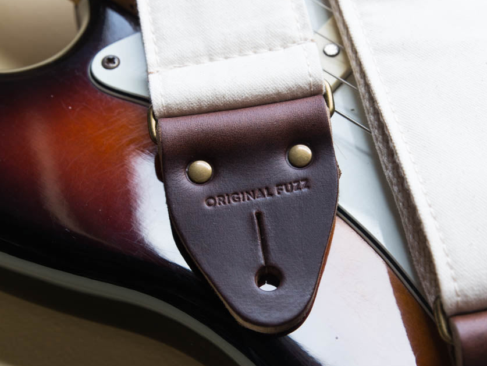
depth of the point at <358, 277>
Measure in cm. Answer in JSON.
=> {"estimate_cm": 26.5}
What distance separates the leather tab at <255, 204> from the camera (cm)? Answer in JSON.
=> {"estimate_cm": 26.1}
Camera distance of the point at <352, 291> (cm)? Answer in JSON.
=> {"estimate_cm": 26.3}
